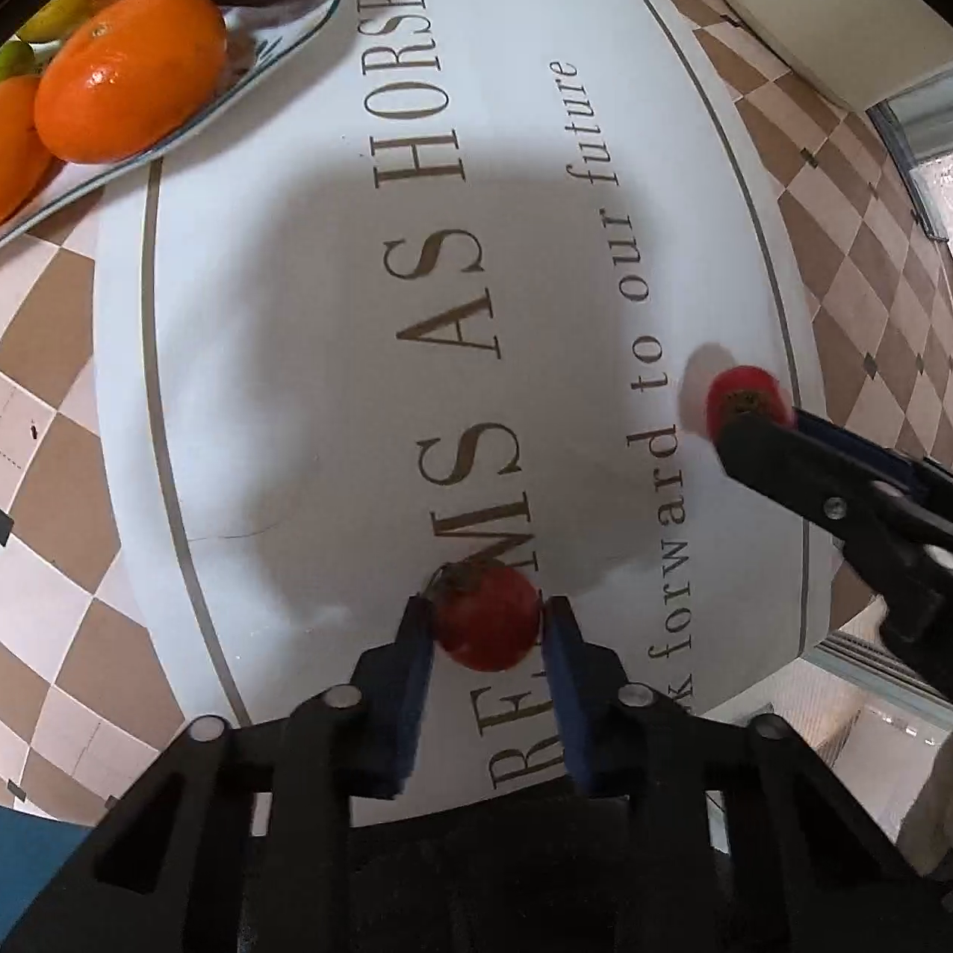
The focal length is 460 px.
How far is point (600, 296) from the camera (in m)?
0.132
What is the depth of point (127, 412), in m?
0.104
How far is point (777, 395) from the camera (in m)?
0.108
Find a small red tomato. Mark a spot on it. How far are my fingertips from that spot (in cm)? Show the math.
Where the fingertips would meet: at (483, 609), depth ~ 13.1 cm
Small red tomato: at (487, 607), depth ~ 11.1 cm
Ahead = object depth - fingertip depth = 11.1 - 13.1 = -2.0 cm
Right of the fingertips ~ 0.1 cm
Down from the fingertips ~ -0.6 cm
Straight-line distance = sqrt(ahead**2 + right**2 + down**2) = sqrt((-2.0)**2 + 0.1**2 + (-0.6)**2) = 2.1 cm
